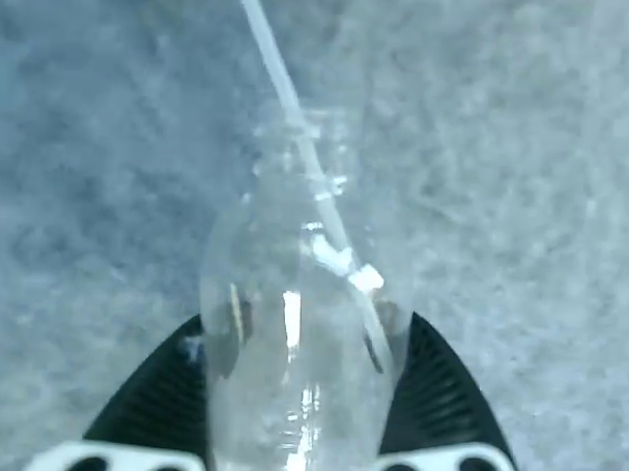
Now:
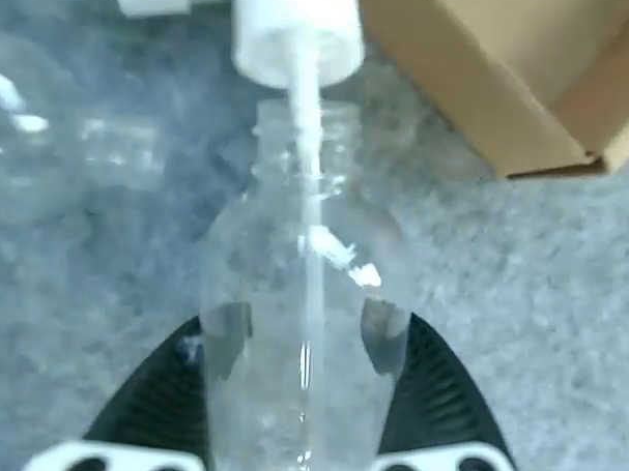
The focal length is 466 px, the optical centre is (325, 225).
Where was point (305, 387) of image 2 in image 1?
moved
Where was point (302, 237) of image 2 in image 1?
moved
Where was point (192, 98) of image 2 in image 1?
out of view
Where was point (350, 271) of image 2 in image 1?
moved
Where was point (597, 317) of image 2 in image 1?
[454, 111]
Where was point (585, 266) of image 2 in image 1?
[444, 44]
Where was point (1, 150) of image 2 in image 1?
out of view
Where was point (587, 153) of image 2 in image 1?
out of view
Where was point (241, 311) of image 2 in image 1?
moved
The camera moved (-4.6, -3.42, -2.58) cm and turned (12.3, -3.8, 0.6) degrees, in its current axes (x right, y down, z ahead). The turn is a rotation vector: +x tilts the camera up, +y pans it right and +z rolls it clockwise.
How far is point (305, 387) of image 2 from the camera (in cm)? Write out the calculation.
In image 1: it moved, so can't triangulate
Estimated depth ≈ 9.4 cm
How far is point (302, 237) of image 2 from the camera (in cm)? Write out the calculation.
In image 1: it moved, so can't triangulate
Estimated depth ≈ 8.9 cm
